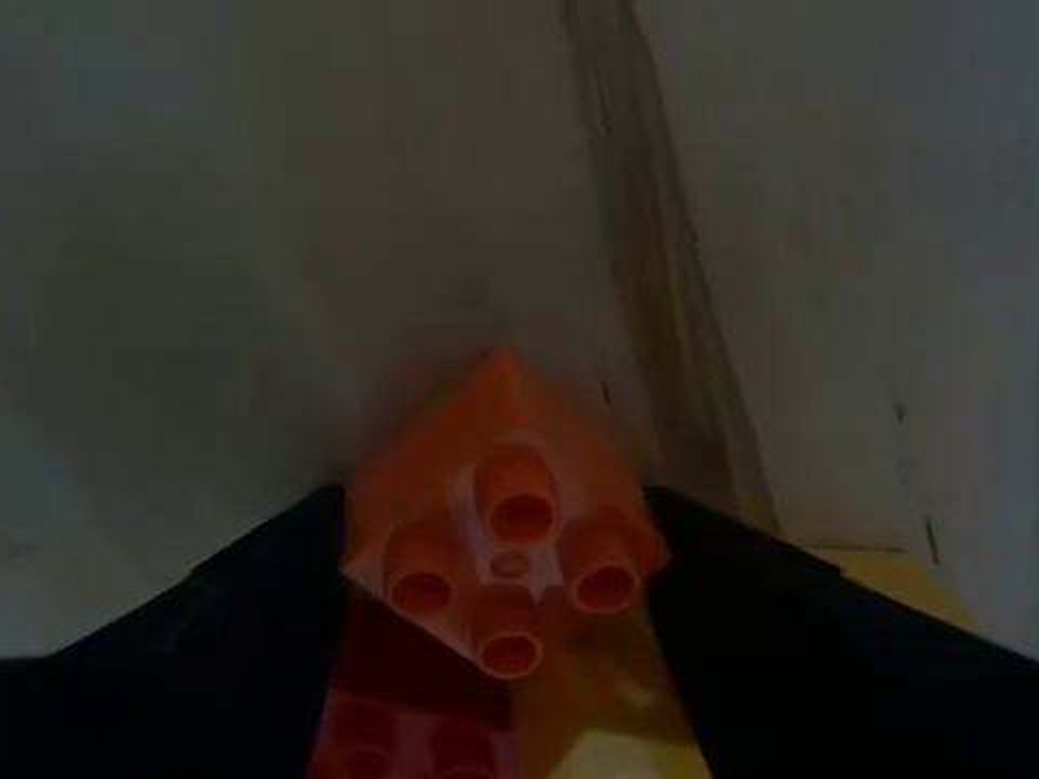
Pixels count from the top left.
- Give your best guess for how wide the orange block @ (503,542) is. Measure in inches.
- 1.4 in.
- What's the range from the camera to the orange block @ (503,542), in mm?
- 80 mm.
